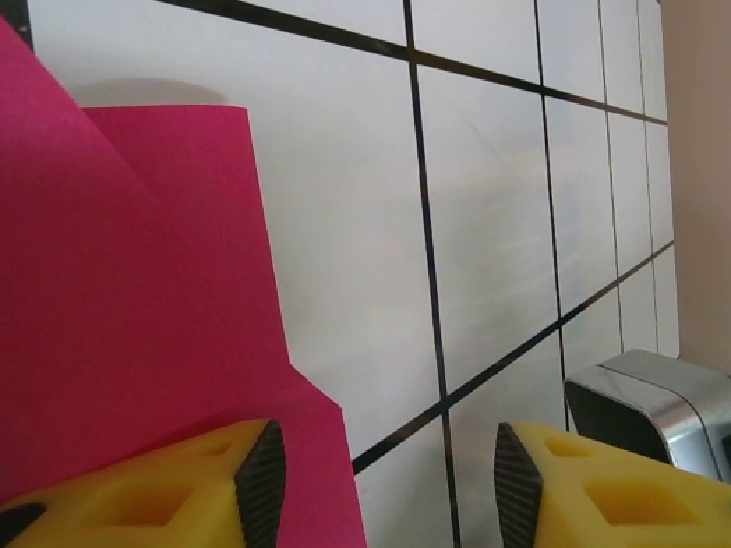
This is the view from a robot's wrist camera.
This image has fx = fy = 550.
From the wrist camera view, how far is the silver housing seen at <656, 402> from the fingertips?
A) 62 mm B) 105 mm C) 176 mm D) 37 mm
A
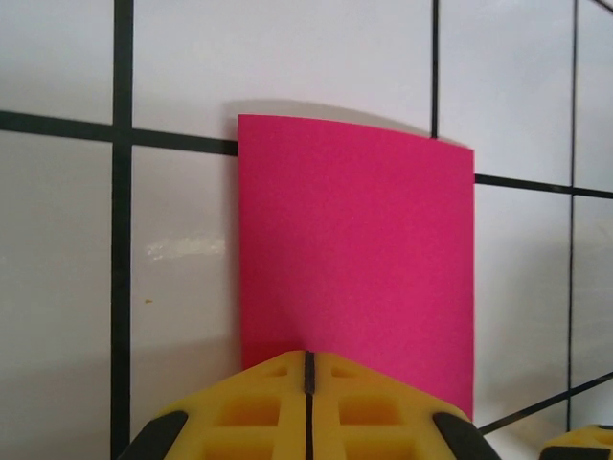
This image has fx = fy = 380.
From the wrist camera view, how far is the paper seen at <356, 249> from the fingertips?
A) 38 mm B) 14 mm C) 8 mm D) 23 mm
A
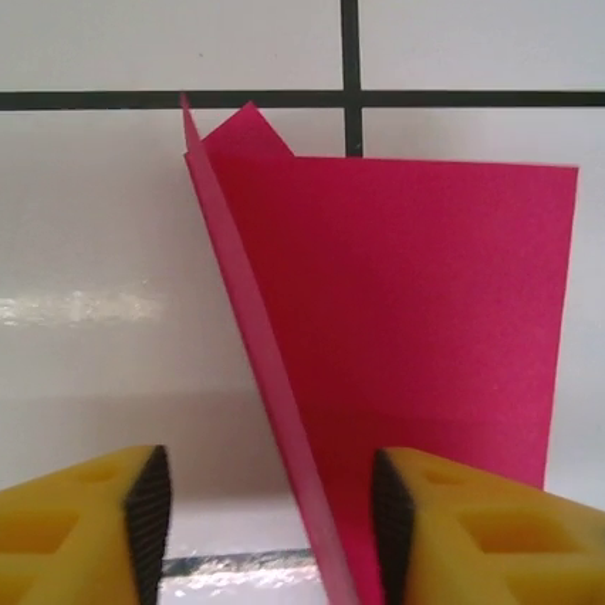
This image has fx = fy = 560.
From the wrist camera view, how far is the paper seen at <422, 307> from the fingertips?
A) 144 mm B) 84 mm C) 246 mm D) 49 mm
D
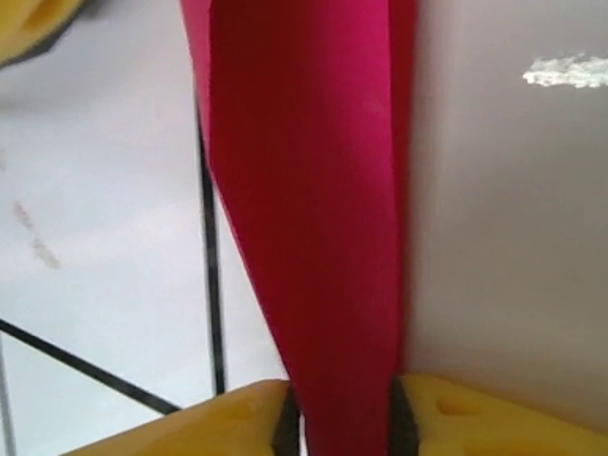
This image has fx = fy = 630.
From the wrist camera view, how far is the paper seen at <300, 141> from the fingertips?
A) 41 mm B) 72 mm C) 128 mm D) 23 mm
A
